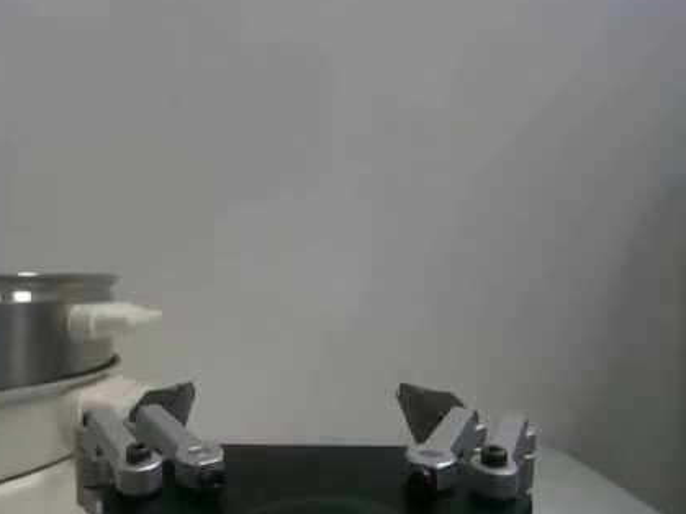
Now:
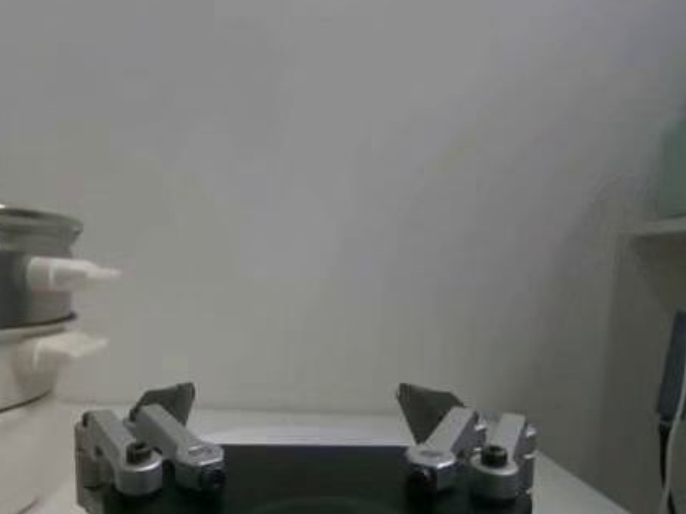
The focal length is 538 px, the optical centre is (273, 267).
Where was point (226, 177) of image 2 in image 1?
[265, 203]
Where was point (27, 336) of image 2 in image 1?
[71, 387]
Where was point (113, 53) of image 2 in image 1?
[147, 85]
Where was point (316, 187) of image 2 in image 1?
[358, 209]
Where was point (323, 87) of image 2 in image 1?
[360, 106]
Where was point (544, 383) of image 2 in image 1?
[613, 405]
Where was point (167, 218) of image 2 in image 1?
[207, 248]
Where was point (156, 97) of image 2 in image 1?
[191, 127]
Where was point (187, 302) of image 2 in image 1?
[231, 332]
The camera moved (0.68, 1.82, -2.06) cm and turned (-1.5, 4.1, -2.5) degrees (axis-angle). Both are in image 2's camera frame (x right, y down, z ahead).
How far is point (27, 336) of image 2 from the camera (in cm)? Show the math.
Match in image 1: (71, 387)
Lens distortion: small
Corrected for the turn = (71, 387) rotated by (1.5, -4.1, 2.5) degrees = (22, 366)
Parallax in y = 366 − 336 = 30 px
Pixels from centre = 366 − 267 = 99 px
Depth = (focal length × move down − pixels from centre × move ahead) / parallax = (538 × 1.82 − 99 × (-2.06)) / 30 = (979.16 − (-203.94)) / 30 = 1183.1 / 30 = 39.4 cm
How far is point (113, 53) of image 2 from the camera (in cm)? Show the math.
Match in image 1: (147, 85)
Lens distortion: small
Corrected for the turn = (147, 85) rotated by (1.5, -4.1, 2.5) degrees = (113, 59)
Parallax in y = 59 − 53 = 6 px, too small to triangulate
Depth ≈ 72.6 cm
